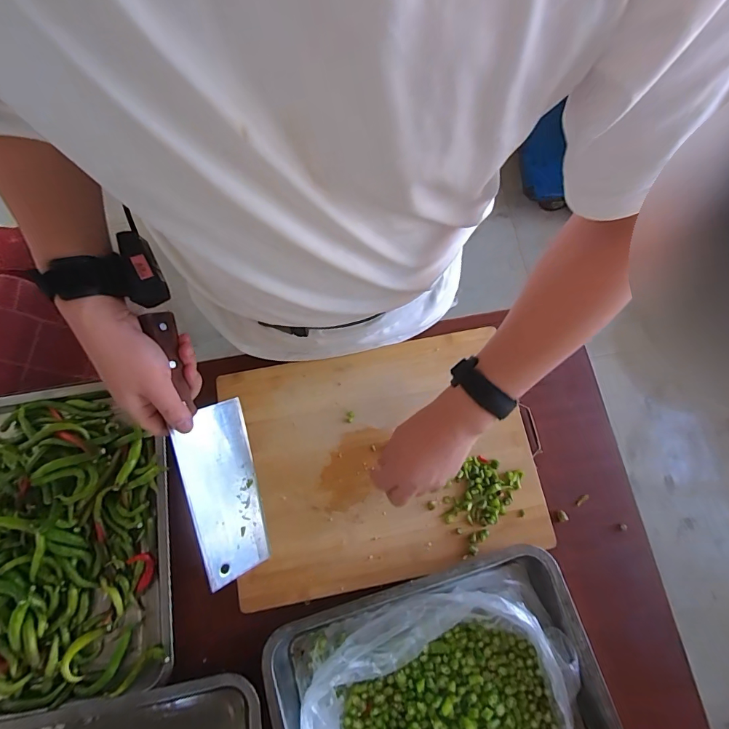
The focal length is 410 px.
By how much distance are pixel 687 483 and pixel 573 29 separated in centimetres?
163.3

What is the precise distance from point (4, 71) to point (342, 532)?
49.6cm

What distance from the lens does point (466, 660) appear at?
0.481m

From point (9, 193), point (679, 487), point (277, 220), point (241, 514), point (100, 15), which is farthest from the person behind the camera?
point (679, 487)

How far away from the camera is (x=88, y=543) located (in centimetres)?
50.8

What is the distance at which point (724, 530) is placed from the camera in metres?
1.307

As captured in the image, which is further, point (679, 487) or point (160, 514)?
point (679, 487)

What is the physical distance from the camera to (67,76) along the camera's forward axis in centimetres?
18.5

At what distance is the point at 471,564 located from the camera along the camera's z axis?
1.577 feet

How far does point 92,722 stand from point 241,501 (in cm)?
30.4

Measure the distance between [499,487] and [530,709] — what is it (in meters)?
0.251

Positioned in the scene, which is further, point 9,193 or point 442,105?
point 9,193

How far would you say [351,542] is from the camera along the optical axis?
1.671 ft

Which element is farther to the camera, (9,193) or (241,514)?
(241,514)

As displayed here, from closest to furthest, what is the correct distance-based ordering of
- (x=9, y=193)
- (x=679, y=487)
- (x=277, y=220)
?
(x=277, y=220), (x=9, y=193), (x=679, y=487)

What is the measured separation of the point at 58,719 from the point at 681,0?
0.775 meters

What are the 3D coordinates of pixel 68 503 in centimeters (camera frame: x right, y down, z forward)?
(-36.0, 16.9, 49.5)

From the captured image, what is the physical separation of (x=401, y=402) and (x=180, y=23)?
1.444 ft

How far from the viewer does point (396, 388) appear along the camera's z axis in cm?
55.3

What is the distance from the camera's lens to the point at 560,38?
0.553ft

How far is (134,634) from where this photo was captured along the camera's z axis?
49.3cm

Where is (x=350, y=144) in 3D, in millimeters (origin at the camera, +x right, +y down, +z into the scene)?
(-7, -113, 208)

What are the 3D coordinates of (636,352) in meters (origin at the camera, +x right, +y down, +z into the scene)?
(1.059, -0.047, 1.580)
